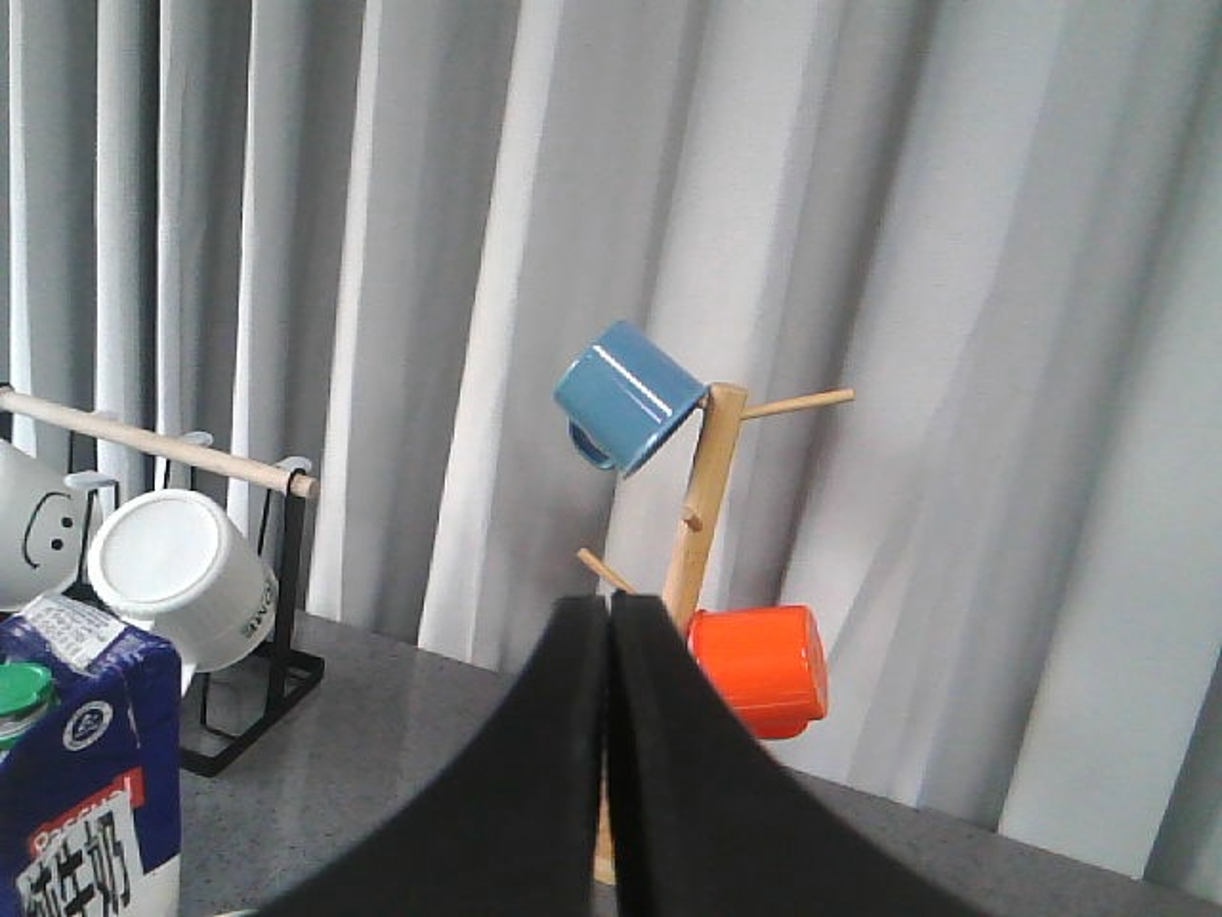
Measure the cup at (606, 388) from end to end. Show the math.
Real span ≈ 7.1 cm
Endpoints: (573, 361), (665, 438)
Span in pixels = √((665 - 573)² + (438 - 361)²) = 120 px
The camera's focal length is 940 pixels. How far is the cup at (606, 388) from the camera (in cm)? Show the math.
Depth = focal length · real span / span in pixels = 940 · 7.1 / 120 = 55.6 cm
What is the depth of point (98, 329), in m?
0.749
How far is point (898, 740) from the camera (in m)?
0.676
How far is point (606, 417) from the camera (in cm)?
53.5
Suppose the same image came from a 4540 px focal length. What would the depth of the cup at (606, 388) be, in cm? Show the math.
Depth = focal length · real span / span in pixels = 4540 · 7.1 / 120 = 268.6 cm
